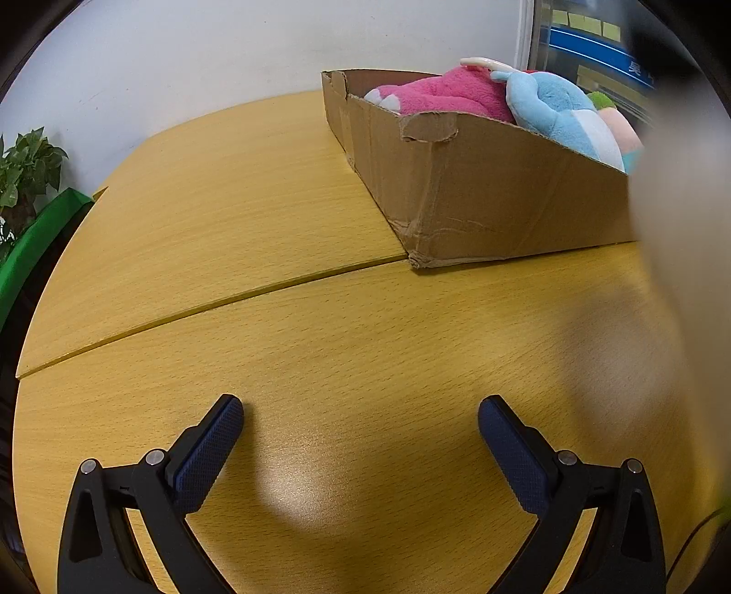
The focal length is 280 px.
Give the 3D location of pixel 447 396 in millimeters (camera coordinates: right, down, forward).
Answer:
(37, 36, 114)

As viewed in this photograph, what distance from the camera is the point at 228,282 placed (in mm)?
149

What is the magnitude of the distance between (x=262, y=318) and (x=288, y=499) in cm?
8.7

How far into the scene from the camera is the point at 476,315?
0.457 feet

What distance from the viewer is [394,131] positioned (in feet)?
0.364

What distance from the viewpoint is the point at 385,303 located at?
0.143 m

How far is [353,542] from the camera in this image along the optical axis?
0.078 m

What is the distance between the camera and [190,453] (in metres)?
0.066

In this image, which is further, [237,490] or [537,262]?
[537,262]

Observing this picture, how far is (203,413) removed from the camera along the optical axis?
0.345ft

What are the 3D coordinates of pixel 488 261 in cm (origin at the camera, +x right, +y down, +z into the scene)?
(8.1, -3.4, 16.4)

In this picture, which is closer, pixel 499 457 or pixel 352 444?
pixel 499 457

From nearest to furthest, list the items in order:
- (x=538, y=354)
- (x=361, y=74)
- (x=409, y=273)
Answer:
(x=538, y=354) < (x=409, y=273) < (x=361, y=74)

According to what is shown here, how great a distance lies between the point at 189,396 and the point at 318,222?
0.133 metres

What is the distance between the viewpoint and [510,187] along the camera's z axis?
0.373 ft

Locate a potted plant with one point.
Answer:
(28, 168)

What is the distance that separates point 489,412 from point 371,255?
10.7 centimetres

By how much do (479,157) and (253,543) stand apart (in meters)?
0.180
